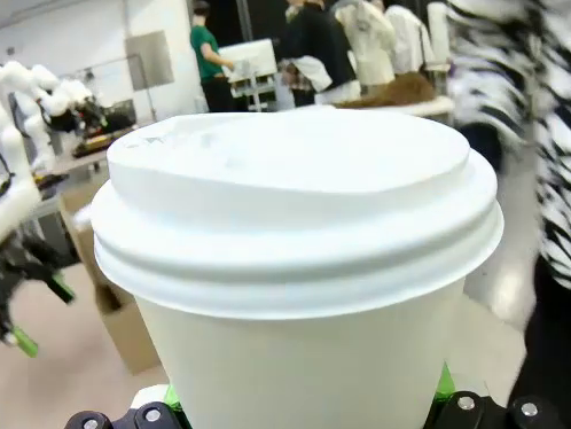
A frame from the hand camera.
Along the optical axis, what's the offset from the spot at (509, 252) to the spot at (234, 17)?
3.66 m
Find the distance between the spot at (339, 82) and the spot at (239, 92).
2.23 m
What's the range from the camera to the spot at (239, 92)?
4.79 m
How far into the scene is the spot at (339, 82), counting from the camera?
2.82 m
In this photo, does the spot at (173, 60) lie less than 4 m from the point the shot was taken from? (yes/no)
no
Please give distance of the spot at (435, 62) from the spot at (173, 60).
3.66 m
